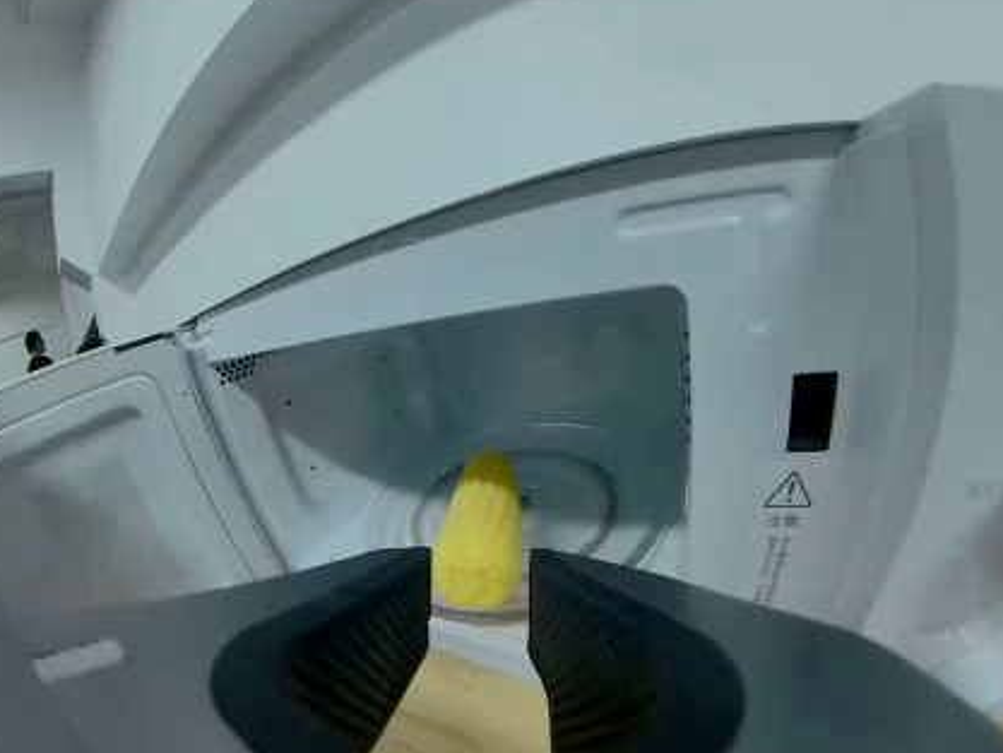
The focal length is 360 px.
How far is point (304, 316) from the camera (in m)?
0.149
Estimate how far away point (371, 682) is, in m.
0.071
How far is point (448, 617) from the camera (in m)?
0.198
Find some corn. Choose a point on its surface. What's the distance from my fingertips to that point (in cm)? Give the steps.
Where the fingertips would meet: pixel (459, 552), depth: about 10.7 cm
Corn: pixel (479, 525), depth: about 20.6 cm
Forward = object depth - fingertip depth = 20.6 - 10.7 = 9.9 cm
Right of the fingertips: about 0.6 cm
Down from the fingertips: about 3.2 cm
Distance = sqrt(forward^2 + right^2 + down^2) = sqrt(9.9^2 + 0.6^2 + 3.2^2) = 10.4 cm
